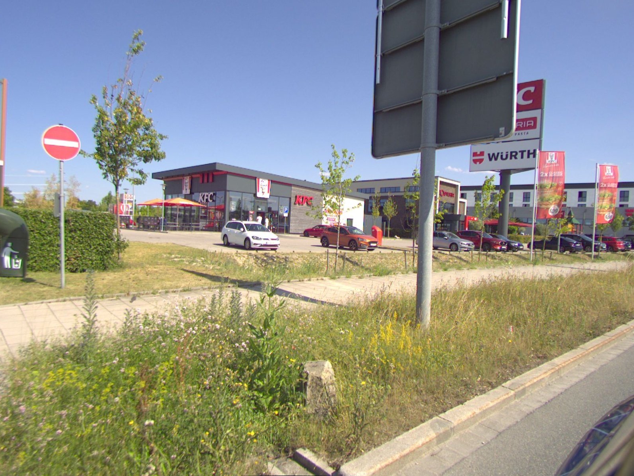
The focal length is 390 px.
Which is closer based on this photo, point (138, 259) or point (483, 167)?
point (138, 259)

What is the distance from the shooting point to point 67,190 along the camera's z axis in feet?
245

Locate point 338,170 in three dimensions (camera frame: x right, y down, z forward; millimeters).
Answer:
(899, -2704, 16408)

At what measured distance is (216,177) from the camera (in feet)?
131

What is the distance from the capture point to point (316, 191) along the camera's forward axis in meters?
47.9

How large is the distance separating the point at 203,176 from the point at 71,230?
33.4 meters

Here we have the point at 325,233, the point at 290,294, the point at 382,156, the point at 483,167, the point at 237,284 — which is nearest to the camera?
the point at 382,156

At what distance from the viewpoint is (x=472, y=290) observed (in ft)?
28.8

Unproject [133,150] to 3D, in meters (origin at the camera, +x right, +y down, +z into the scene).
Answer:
(-5.07, -2.32, 10.51)

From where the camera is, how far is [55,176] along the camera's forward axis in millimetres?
74505

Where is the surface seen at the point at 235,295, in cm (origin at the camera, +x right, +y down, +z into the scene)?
(-156, 105, 740)

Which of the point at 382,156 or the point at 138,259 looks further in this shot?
the point at 138,259

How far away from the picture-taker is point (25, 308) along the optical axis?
5.55m

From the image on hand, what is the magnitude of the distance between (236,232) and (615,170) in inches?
1049

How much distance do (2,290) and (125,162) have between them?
4.40 m

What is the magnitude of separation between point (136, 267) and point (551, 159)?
962 inches

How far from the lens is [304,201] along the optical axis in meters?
46.1

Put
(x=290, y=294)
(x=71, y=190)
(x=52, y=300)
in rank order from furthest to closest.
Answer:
1. (x=71, y=190)
2. (x=290, y=294)
3. (x=52, y=300)

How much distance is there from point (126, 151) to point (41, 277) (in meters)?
4.28

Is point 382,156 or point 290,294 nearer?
point 382,156

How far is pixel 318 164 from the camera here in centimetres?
1606

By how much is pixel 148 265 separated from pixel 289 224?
34.4 meters

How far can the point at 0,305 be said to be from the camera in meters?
5.59
